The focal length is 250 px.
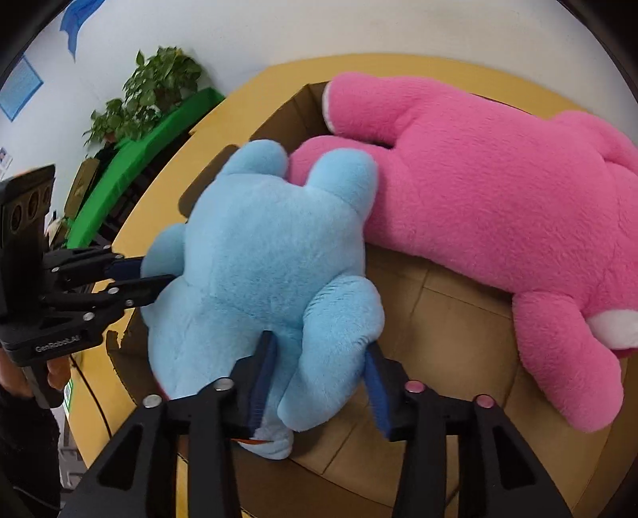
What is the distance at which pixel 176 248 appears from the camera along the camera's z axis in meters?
0.137

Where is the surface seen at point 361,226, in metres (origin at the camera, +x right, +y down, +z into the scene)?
(0.025, -0.025, 0.129)

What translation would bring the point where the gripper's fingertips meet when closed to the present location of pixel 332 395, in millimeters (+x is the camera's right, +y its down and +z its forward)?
(7, 17, -30)

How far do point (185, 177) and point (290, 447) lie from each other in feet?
1.565

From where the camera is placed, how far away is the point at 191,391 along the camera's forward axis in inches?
4.27

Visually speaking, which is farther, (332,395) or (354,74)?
(354,74)

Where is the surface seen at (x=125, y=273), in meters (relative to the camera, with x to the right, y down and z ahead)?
(-0.140, 0.000, 0.142)

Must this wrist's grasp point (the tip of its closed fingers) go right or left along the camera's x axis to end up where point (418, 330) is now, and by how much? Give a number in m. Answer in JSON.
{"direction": "right", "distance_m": 0.074}

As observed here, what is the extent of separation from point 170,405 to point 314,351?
0.209ft

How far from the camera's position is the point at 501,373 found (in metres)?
0.130

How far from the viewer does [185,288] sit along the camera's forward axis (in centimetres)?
12.3

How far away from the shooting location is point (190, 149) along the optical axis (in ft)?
1.544

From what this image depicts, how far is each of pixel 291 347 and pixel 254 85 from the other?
2.536 ft

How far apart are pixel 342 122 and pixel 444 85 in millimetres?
91

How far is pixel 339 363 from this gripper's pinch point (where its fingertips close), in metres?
0.032

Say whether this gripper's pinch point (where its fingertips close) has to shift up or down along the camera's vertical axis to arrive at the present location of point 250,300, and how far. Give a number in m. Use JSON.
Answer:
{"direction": "up", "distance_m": 0.024}

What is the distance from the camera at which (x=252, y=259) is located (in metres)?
0.113

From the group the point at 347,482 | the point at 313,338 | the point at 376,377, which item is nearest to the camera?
the point at 376,377

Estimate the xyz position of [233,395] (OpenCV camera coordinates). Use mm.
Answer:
(-27, 40, 70)

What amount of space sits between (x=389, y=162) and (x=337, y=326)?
0.108 metres

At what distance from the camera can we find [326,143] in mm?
159

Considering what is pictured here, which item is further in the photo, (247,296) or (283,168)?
(283,168)

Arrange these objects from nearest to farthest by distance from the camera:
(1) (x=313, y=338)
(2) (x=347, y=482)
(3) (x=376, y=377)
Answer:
(3) (x=376, y=377) → (1) (x=313, y=338) → (2) (x=347, y=482)

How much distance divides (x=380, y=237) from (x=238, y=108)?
0.568 metres

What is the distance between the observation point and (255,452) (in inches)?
5.10

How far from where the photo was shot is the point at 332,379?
0.099m

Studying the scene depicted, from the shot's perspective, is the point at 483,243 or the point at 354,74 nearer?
the point at 483,243
